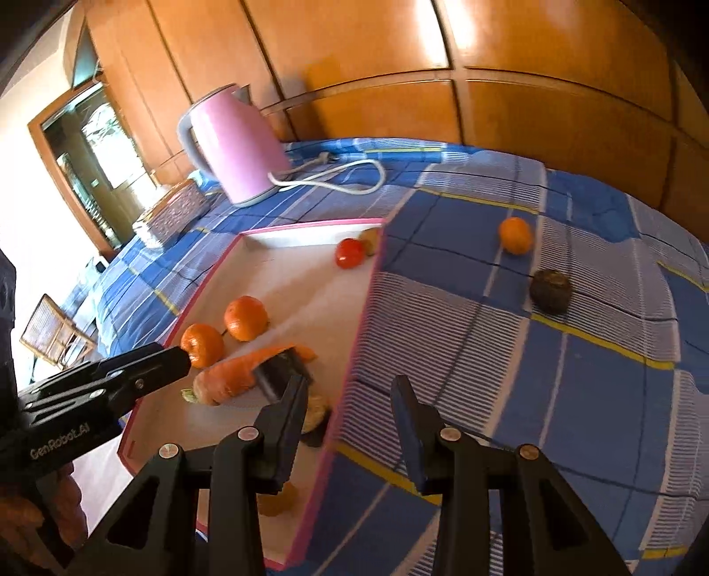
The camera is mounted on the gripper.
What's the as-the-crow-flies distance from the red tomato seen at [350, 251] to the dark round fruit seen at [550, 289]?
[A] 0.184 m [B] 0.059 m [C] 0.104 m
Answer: [A]
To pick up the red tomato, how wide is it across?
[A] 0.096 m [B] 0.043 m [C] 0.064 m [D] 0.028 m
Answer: [D]
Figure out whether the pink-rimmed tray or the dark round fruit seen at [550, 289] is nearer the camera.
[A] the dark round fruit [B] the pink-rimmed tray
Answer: [A]
